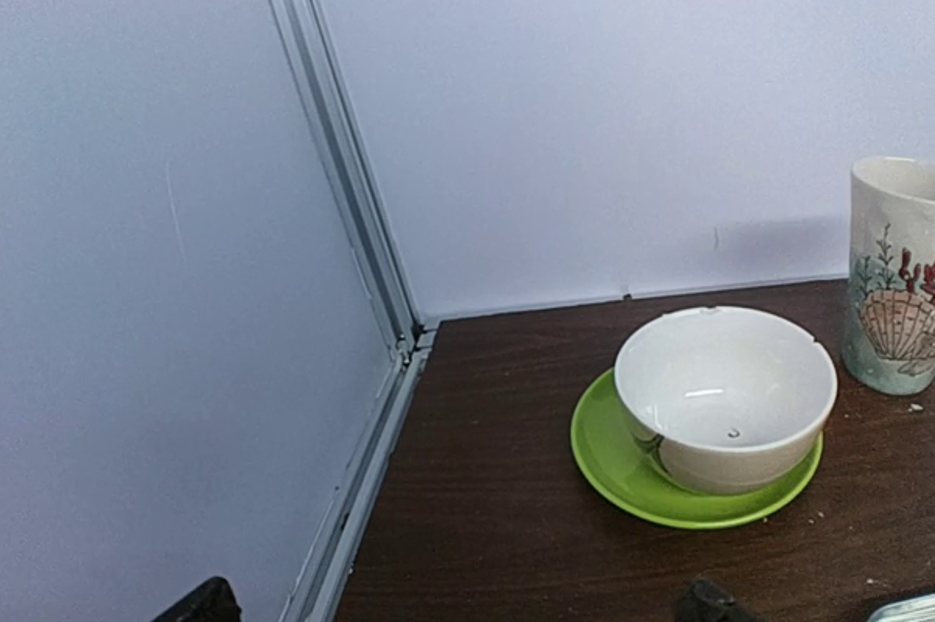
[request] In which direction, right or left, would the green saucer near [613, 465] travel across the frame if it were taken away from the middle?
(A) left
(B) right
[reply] (B)
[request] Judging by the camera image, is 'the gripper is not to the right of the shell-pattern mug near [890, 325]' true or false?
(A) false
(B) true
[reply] (B)
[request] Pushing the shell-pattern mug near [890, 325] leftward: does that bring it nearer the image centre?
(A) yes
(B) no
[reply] (A)
